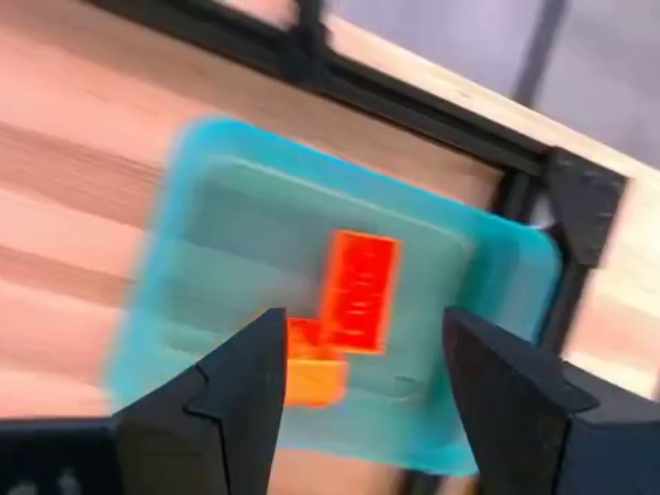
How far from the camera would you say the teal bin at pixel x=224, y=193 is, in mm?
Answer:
240 millimeters
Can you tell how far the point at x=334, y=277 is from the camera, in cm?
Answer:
23.7 centimeters
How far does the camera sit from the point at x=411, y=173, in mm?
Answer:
268 millimeters
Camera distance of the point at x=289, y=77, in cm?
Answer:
22.3 centimeters
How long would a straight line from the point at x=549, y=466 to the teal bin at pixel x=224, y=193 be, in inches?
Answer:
8.1 inches
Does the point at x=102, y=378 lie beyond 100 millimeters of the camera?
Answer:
Yes
